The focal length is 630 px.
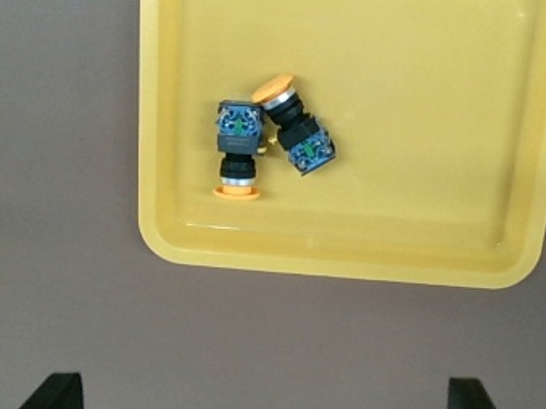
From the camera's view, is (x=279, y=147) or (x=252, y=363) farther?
(x=252, y=363)

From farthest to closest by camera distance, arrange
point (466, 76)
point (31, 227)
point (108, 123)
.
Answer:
point (31, 227), point (108, 123), point (466, 76)

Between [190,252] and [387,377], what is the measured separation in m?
0.217

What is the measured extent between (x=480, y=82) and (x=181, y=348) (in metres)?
0.356

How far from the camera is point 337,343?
0.574m

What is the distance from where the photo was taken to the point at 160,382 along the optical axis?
603 millimetres

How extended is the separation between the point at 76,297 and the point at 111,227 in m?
0.077

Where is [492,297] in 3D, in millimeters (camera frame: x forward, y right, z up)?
(547, 194, -82)

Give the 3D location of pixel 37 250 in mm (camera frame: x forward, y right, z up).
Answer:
(573, -209, -40)

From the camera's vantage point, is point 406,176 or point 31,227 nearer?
point 406,176

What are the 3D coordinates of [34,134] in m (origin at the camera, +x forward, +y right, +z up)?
(0.541, -0.203, 0.060)

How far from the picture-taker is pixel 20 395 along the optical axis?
621 millimetres

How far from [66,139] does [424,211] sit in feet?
1.023

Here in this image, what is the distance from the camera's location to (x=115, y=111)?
52.9 centimetres

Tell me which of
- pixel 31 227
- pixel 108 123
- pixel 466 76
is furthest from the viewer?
pixel 31 227

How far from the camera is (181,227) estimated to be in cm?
54.7

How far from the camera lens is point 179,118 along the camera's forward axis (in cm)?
52.4

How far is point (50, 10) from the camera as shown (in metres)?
0.508

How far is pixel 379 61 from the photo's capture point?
0.496 metres

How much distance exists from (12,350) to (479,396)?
1.838 feet

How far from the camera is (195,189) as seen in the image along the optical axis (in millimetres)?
542

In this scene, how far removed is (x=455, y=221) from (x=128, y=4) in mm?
327
